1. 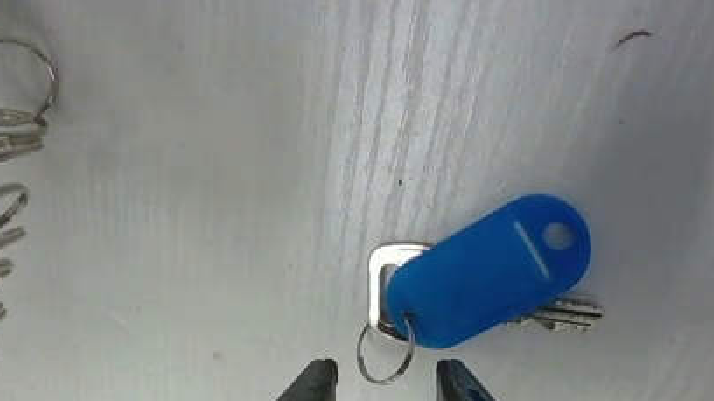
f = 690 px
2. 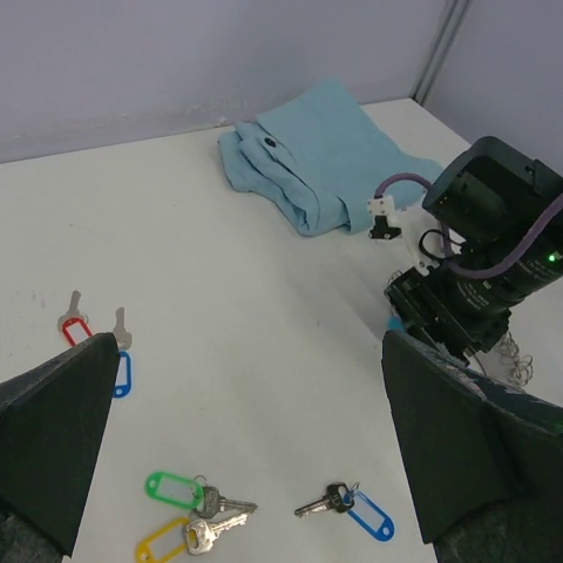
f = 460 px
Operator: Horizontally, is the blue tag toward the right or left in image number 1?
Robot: Right.
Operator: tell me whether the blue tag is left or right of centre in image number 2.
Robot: Right.
